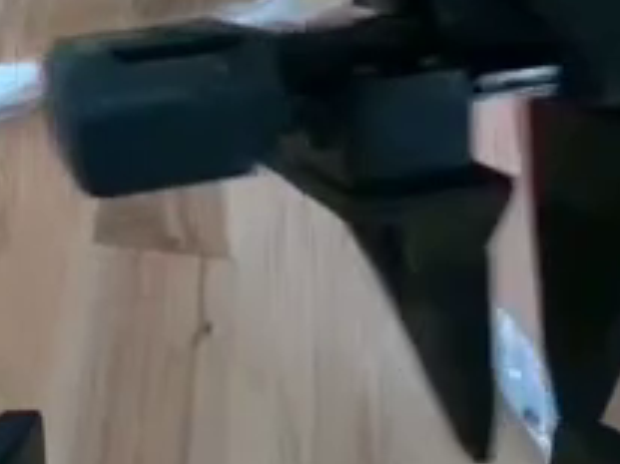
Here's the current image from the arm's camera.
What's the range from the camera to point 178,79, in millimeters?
146

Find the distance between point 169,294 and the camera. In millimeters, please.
271

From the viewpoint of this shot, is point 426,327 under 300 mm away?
yes

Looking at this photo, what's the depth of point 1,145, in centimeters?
29

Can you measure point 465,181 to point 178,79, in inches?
2

